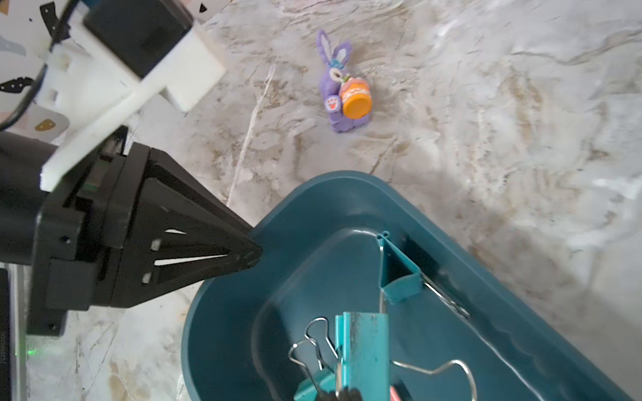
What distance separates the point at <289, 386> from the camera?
226 millimetres

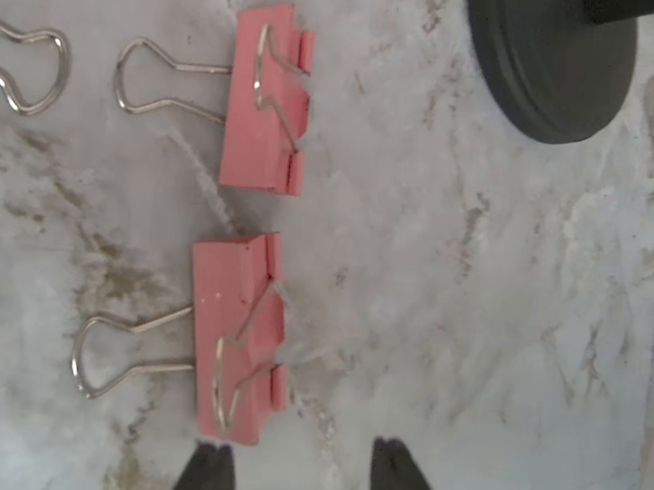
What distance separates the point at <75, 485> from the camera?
153 millimetres

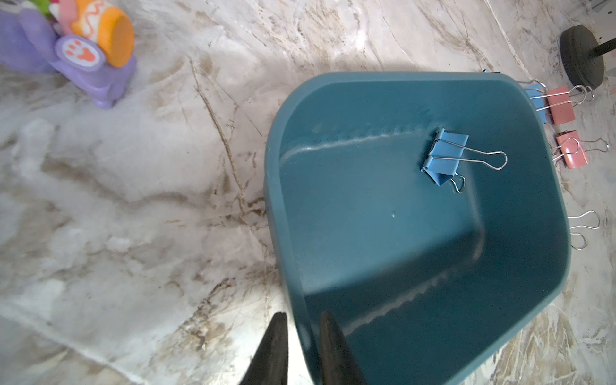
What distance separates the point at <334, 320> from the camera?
83 millimetres

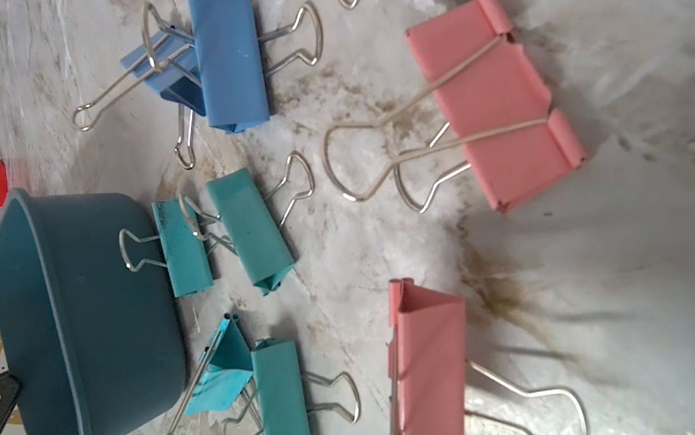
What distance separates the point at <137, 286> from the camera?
286 millimetres

